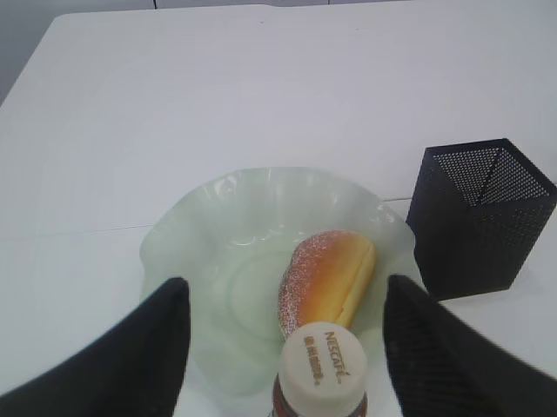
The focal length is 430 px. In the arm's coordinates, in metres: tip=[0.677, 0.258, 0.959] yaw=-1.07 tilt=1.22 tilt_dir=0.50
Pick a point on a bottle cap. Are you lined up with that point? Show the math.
Bottle cap: at (325, 360)
Spot straight below the gripper: (281, 383)
Error right in the picture ~ 0.015 m
Error up in the picture ~ 0.007 m
Picture right, in the arm's axes = (cos(yaw), sin(yaw)) = (cos(-1.07), sin(-1.07)) = (0.480, -0.877)
Picture up, in the arm's axes = (-sin(yaw), cos(yaw)) = (0.877, 0.480)
Move = error right * picture right + error up * picture up = 0.015 * (0.480, -0.877) + 0.007 * (0.877, 0.480) = (0.013, -0.010) m
Goal = tip + move = (0.677, 0.258) + (0.013, -0.010) = (0.690, 0.248) m
Length of the move = sqrt(0.013**2 + (-0.010)**2) = 0.016 m
Lined up (within 0.02 m)? 0.016 < 0.02, so yes
